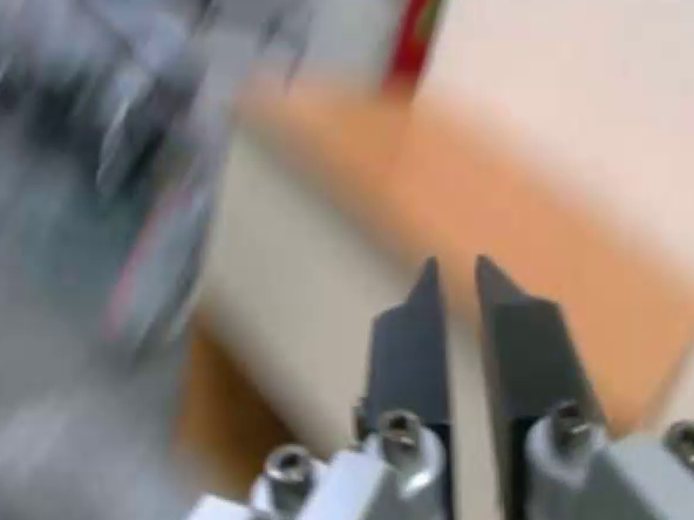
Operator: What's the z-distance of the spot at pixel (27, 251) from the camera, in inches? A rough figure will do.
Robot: 38 in
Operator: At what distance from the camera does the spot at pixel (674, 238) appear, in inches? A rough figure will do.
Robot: 24 in
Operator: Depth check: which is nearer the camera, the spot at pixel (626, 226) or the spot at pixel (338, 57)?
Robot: the spot at pixel (626, 226)
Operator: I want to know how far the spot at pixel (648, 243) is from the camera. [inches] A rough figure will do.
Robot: 24 in
